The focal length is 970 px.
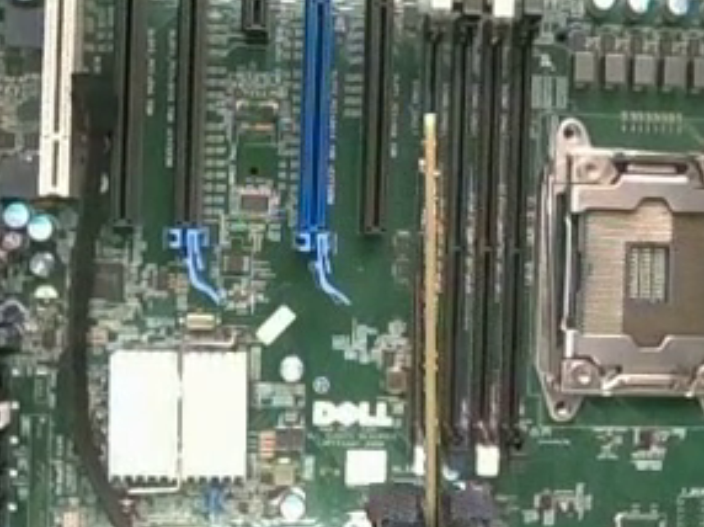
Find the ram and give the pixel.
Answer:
[434, 316]

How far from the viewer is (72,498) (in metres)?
0.325

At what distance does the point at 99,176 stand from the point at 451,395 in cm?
13.6

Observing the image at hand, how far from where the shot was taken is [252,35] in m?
0.320

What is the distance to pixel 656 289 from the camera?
33.1cm

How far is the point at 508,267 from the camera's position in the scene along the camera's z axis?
32.7 centimetres

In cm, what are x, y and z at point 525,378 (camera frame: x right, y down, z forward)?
(5.9, 3.9, 33.1)

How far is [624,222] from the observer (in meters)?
0.329

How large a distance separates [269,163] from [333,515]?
12.0 centimetres

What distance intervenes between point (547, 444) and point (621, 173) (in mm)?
96

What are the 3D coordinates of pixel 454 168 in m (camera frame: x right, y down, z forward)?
(0.035, -0.032, 0.325)

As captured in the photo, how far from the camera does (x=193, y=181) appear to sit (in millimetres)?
318

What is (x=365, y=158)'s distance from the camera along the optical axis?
12.69 inches

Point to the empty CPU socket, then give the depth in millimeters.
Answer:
(653, 269), 331 millimeters

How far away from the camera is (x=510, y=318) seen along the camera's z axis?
32.7 centimetres

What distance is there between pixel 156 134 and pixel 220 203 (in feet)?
0.101
